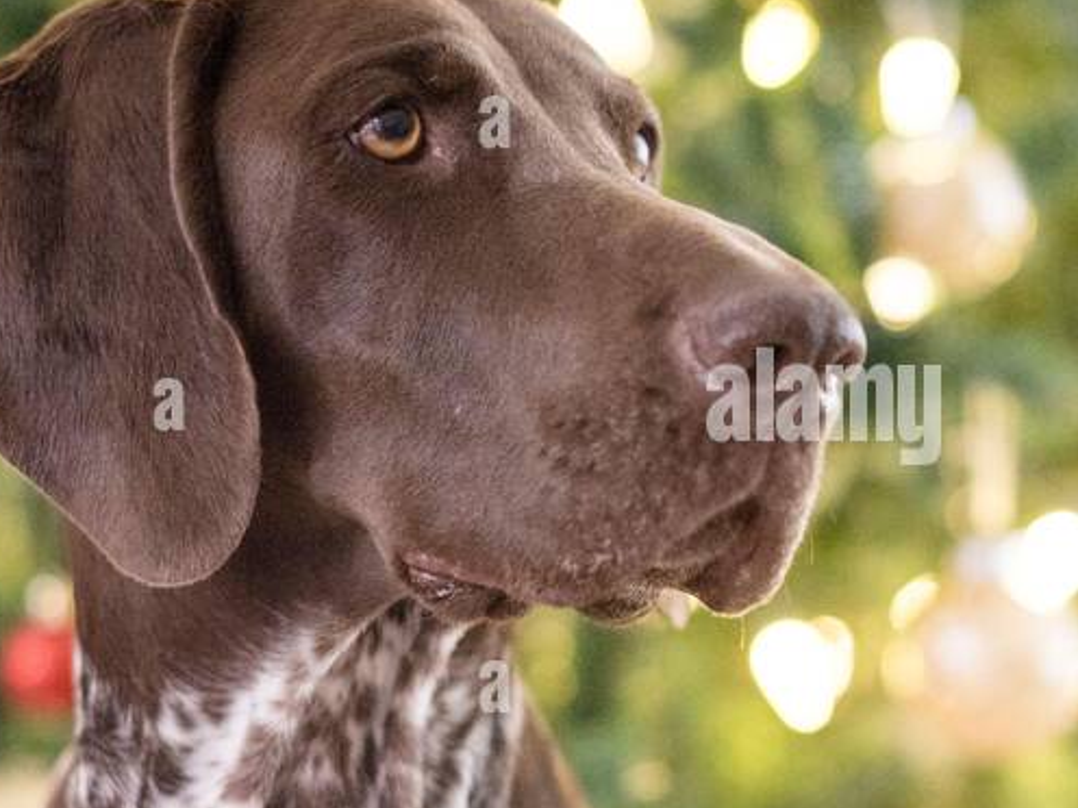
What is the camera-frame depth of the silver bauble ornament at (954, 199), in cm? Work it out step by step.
Edge pixels: (896, 136), (972, 297)
True span across the line of sight ≈ 18.4 cm
Span in pixels = √((972 − 896)² + (297 − 136)²) = 178 px
Focal length ≈ 2220 px
Distance = focal length × true span / span in pixels = 2220 × 18.4 / 178 = 229.5 cm
